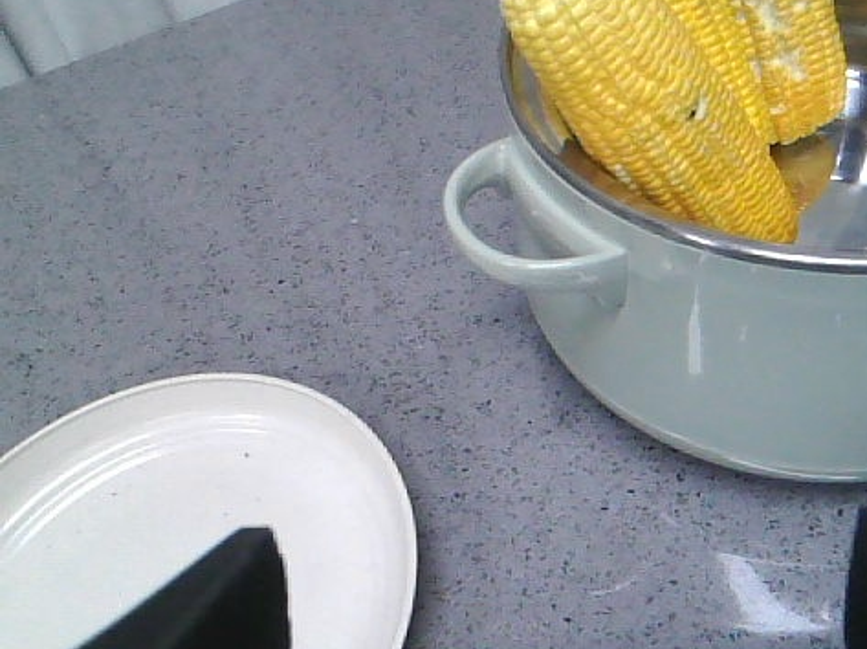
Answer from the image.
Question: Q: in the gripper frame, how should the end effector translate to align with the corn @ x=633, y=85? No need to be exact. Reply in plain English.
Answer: Just 1 inch right and 2 inches up.

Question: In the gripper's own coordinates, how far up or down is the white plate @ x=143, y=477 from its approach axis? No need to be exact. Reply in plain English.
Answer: It's 5 inches down in the gripper's frame.

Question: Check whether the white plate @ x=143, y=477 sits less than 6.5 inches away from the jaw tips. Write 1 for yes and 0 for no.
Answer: 0

